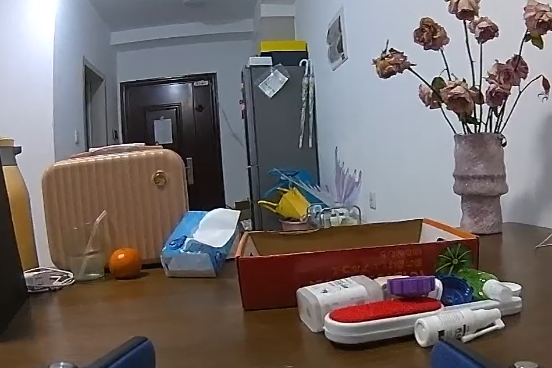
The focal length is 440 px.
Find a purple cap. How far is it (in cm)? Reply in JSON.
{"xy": [411, 285], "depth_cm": 45.2}
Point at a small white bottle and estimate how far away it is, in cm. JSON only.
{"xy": [317, 300], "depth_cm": 45.5}
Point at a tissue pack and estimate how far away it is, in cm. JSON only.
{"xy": [201, 242], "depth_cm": 71.8}
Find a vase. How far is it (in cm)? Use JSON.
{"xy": [479, 153], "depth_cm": 93.0}
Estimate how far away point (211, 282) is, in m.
0.709
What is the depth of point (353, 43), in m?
2.355
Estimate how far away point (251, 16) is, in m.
4.459
